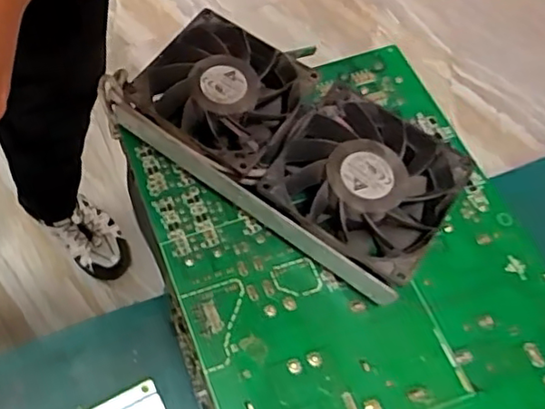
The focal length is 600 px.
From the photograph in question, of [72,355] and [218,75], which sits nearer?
[218,75]

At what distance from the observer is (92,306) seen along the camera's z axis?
3.838ft

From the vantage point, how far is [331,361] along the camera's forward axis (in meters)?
0.366

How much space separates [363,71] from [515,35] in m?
1.437

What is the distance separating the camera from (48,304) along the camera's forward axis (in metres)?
1.157

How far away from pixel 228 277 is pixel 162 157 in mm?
88

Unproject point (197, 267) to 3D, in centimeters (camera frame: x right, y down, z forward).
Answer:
(-4.8, 3.7, 37.2)

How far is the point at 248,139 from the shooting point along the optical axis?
365 mm

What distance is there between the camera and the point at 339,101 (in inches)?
15.20

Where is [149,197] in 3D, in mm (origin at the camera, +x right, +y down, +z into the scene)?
(-80, -5, 383)

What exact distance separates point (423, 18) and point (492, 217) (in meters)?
1.274

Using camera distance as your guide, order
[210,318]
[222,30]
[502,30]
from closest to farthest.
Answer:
1. [210,318]
2. [222,30]
3. [502,30]

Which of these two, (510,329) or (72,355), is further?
(72,355)

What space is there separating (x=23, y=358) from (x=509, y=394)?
12.20 inches

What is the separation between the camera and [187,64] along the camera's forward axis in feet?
1.236

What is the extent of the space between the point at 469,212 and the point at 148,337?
0.767 ft

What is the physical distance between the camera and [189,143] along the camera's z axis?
1.182 feet

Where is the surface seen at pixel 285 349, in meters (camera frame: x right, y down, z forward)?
(0.003, 0.079, 0.364)

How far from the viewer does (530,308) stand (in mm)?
400

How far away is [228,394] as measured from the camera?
1.141ft

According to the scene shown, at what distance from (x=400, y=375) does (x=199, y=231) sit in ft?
0.437

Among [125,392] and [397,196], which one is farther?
[125,392]

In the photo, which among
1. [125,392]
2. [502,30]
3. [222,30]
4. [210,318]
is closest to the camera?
[210,318]
